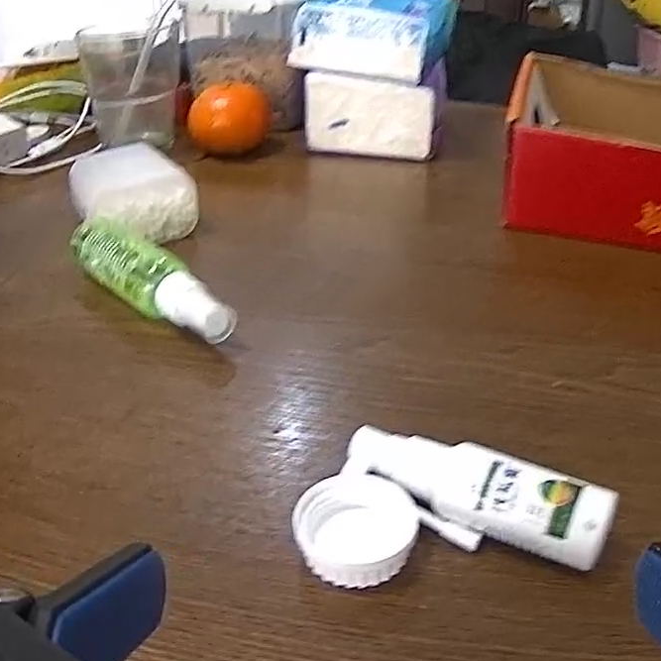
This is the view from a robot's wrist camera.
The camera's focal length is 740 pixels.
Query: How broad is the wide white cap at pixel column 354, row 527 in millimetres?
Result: 42
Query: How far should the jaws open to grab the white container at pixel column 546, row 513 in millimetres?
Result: 27
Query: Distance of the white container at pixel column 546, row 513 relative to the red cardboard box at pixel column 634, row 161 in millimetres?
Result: 266
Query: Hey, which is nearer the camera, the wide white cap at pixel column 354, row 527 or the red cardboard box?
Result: wide white cap
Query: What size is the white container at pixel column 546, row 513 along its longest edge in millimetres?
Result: 97
